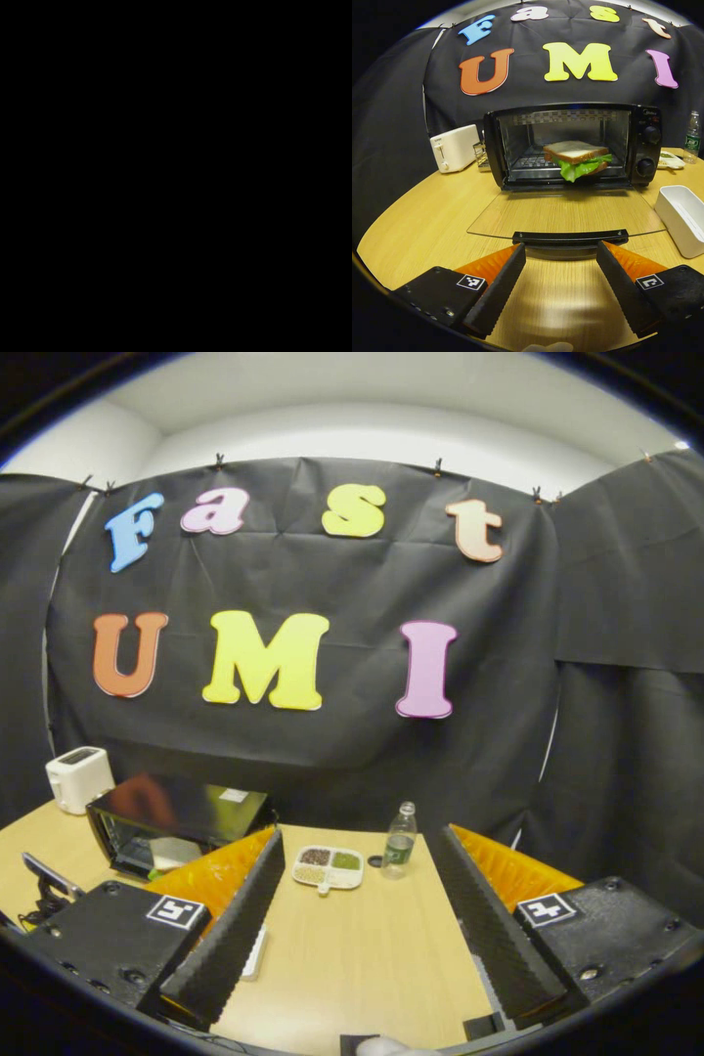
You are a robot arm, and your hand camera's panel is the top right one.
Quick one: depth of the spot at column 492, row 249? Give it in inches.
7.8 inches.
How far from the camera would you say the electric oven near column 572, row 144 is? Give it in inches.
12.8 inches.
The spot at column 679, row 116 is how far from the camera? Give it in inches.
16.8 inches.
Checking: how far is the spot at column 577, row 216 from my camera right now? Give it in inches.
9.1 inches.
